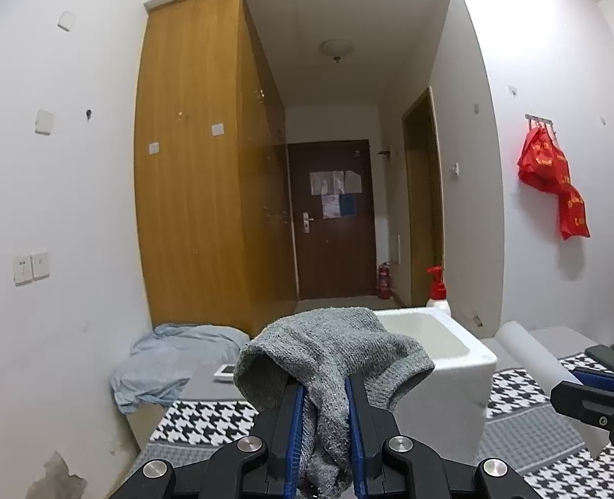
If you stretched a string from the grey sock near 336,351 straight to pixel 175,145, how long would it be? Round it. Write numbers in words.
five feet

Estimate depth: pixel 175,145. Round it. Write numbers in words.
five feet

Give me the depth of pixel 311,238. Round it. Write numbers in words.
thirteen feet

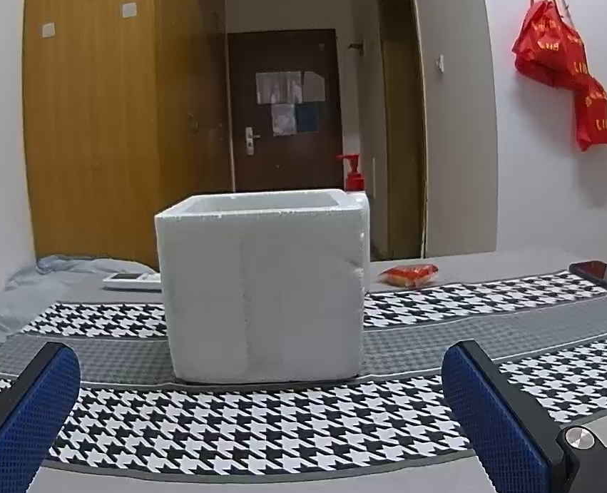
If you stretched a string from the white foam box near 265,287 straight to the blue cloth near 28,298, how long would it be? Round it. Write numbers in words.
four feet

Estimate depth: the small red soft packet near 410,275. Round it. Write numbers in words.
two feet

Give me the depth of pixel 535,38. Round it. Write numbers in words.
four feet

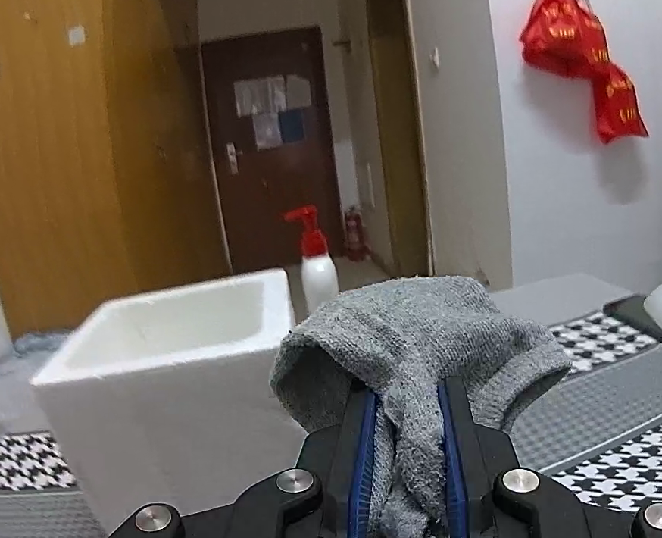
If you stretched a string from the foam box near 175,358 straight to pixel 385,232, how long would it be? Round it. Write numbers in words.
ten feet

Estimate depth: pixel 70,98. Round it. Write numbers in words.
four feet

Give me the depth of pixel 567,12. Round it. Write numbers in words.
four feet

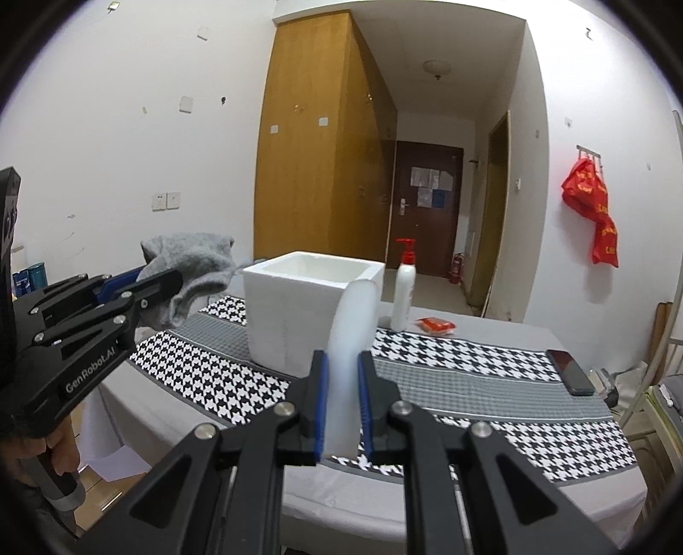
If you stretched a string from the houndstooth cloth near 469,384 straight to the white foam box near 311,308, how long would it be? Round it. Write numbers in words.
one foot

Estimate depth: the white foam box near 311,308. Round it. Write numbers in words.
one foot

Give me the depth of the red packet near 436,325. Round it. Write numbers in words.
two feet

